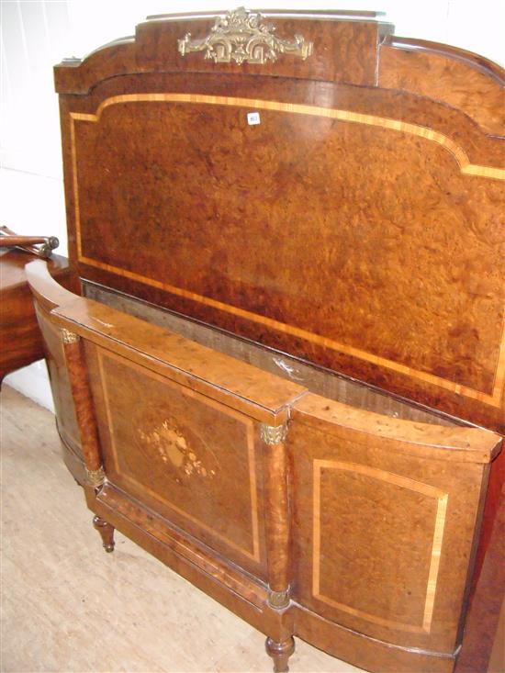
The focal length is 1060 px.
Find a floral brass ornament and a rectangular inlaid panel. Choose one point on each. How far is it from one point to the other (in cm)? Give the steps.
Floral brass ornament: pixel (244, 40), depth ≈ 248.9 cm
Rectangular inlaid panel: pixel (382, 532), depth ≈ 236.9 cm
Offset across the image ≈ 117.1 cm
Depth offset = 248.9 - 236.9 = 12.0 cm
Straight-line distance = √(offset across the image² + depth offset²) = √(117.1² + 12.0²) = 117.7 cm
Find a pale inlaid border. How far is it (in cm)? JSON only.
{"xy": [208, 404], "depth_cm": 252.9}
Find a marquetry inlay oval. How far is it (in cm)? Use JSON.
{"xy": [178, 449], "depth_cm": 270.9}
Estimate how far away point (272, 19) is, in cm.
242.9
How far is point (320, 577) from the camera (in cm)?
254.8
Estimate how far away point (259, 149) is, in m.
2.582
